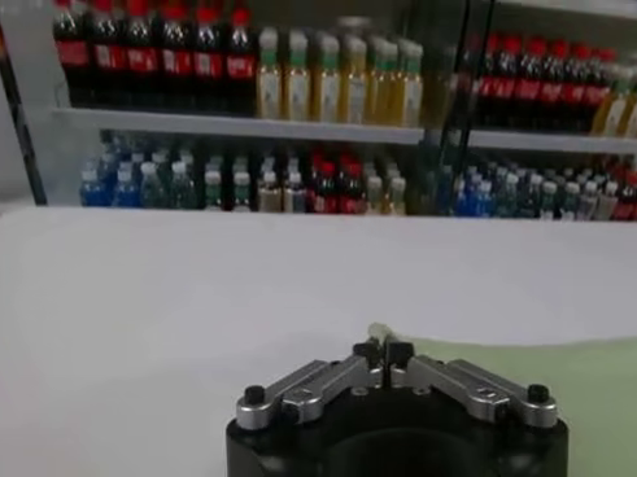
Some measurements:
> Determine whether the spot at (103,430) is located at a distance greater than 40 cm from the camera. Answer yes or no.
no
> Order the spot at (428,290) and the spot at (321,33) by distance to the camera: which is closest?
It's the spot at (428,290).
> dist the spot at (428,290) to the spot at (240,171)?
Close to 92.5 cm.
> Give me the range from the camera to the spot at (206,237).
38.4 cm.
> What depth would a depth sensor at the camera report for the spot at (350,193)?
I'd estimate 118.6 cm.
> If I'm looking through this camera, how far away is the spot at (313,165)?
Maybe 120.9 cm.
